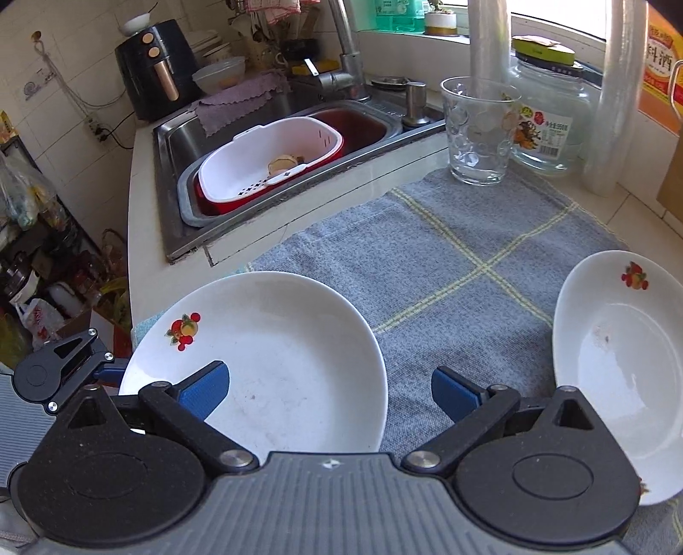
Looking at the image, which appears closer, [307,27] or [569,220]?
[569,220]

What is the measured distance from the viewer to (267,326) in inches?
8.57

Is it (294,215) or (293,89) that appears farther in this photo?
(293,89)

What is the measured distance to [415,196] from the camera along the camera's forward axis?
0.927 feet

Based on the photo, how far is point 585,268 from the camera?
6.60 inches

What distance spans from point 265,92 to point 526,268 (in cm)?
82.7

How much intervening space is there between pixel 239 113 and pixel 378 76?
0.406 meters

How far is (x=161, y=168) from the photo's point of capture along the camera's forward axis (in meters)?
0.476

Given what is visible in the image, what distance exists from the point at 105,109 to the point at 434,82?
60.39 inches

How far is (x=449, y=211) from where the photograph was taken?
0.266 m

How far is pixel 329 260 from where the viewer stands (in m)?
0.255

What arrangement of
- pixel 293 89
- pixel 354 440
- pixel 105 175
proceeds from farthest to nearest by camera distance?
pixel 105 175, pixel 293 89, pixel 354 440

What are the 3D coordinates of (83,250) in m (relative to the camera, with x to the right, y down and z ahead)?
(-1.383, -0.239, 1.373)

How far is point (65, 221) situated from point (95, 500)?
1835 mm

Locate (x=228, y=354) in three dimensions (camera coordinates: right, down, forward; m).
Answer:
(-0.072, 0.043, 0.215)

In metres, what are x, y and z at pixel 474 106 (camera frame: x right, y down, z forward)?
(0.122, -0.159, 0.215)

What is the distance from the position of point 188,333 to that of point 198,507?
0.631 ft

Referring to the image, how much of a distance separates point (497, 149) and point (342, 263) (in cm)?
18.5

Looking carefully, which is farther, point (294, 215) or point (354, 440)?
point (294, 215)

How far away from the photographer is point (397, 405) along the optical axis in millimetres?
177

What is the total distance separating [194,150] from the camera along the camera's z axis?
72.5 centimetres

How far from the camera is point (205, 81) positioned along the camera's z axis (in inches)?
27.55

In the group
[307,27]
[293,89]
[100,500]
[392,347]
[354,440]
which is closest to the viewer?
[100,500]
